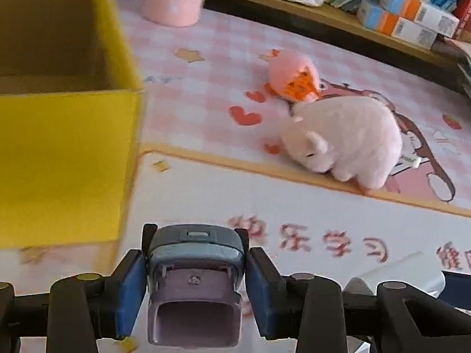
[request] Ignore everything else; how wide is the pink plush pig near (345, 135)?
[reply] I'd estimate 7.3 cm.
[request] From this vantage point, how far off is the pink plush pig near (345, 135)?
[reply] Its depth is about 34.2 cm.
